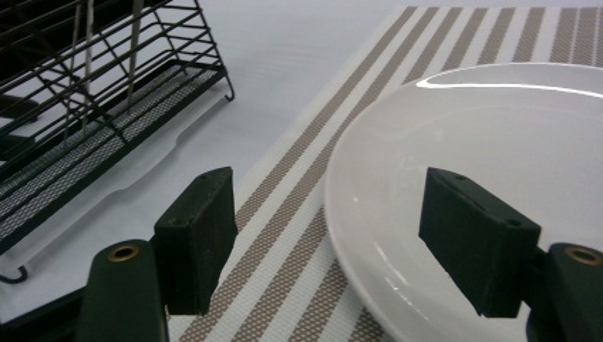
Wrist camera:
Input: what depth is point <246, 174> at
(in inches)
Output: about 8.3 in
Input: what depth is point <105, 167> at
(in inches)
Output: about 8.0 in
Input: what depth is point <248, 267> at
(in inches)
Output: about 6.4 in
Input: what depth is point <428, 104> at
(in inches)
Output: about 8.1 in
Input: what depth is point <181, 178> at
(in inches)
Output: about 8.8 in
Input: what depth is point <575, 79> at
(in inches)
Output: about 7.4 in
